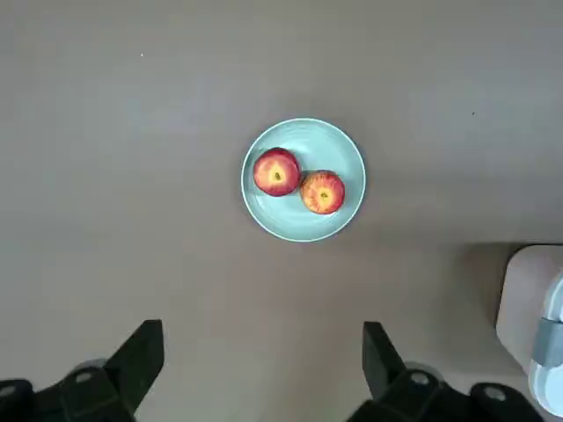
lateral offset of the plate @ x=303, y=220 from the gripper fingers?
3.6 cm right.
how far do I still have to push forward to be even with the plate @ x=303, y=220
42.6 cm.
